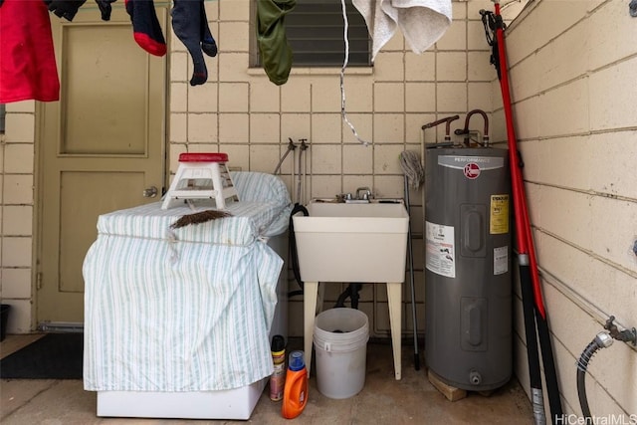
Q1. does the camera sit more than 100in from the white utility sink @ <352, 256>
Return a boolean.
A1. false

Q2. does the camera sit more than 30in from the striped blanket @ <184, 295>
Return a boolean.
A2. true

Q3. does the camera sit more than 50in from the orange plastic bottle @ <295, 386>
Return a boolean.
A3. true

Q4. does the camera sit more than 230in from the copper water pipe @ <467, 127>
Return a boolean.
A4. false

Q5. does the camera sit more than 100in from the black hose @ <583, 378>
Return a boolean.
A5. false

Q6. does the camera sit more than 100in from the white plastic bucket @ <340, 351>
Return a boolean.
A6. false

